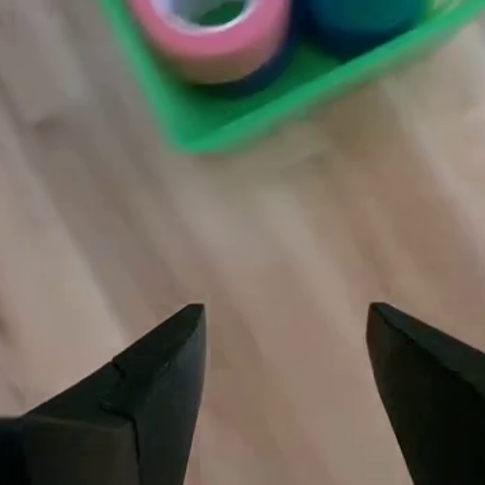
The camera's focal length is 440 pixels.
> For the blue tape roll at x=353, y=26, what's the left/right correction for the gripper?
right: 3.2 cm
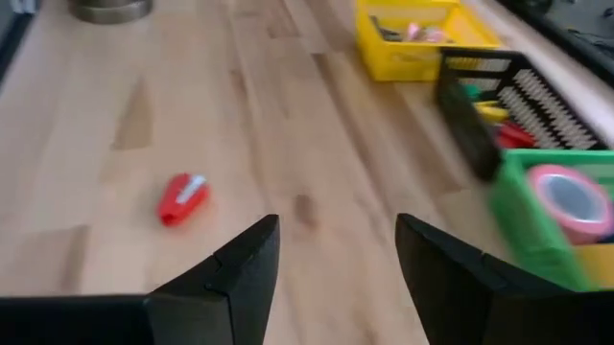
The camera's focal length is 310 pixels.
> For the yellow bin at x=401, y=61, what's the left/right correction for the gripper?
right: 8.9 cm
